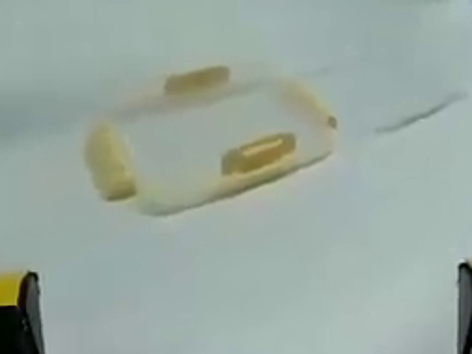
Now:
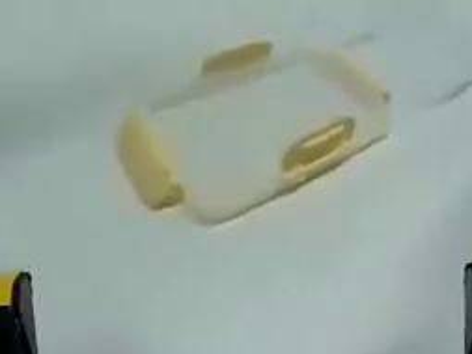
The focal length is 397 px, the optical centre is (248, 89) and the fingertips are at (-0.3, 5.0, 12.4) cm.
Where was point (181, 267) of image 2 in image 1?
[127, 249]
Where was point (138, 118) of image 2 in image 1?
[106, 125]
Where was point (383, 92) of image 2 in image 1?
[329, 116]
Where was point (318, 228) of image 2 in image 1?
[253, 226]
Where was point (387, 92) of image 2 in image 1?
[332, 117]
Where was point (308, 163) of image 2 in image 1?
[249, 170]
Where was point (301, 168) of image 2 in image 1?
[242, 174]
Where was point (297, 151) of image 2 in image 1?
[236, 158]
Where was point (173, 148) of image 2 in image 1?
[132, 151]
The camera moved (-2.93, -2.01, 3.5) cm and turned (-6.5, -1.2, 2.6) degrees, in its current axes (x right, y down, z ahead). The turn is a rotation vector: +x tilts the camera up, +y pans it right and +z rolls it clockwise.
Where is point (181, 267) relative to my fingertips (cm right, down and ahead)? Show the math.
In image 1: (127, 249)
Lens distortion: noticeable, but triangulation still works here
With the camera's turn undone = (127, 249) rotated by (6.5, 1.2, -2.6) degrees = (147, 203)
Disparity in y = 203 - 267 = -64 px
Pixels from centre = 203 - 89 = 114 px
Depth = (focal length * move down - pixels from centre * move ahead) / disparity = (397 * (-2.01) - 114 * 3.5) / (-64) = (-797.97 - 399) / (-64) = -1196.97 / (-64) = 18.7 cm
Right of the camera ~ -3.4 cm
Down from the camera ~ 9.2 cm
From the fingertips = (right, down, depth) - fingertips = (-3.4, 9.2, 18.7) - (-0.3, 5.0, 12.4) = (-3.1, 4.2, 6.3) cm
Would closing now pinch that exact spot? no
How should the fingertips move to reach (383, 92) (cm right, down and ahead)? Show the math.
In image 1: (329, 116)
Lens distortion: too large to triangulate
Depth ~ 31.5 cm
Right of the camera ~ 11.1 cm
Down from the camera ~ 0.2 cm
From the fingertips = (right, down, depth) - fingertips = (11.1, 0.2, 31.5) - (-0.3, 5.0, 12.4) = (11.4, -4.8, 19.1) cm
Would closing now pinch that exact spot? no
